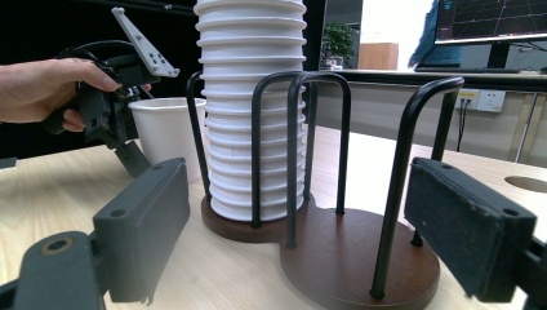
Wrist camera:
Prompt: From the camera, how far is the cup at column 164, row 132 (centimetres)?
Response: The camera is 30.3 cm from the cup at column 164, row 132.

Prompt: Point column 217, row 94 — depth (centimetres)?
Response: Depth: 20.4 cm.

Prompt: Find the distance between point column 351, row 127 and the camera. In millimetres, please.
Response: About 1668 mm from the camera.

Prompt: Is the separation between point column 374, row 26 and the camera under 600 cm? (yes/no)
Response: yes

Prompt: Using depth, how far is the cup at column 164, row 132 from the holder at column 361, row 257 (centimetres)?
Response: I get 23.1 cm.

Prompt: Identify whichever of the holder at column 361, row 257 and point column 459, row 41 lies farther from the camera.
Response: Point column 459, row 41 is farther.

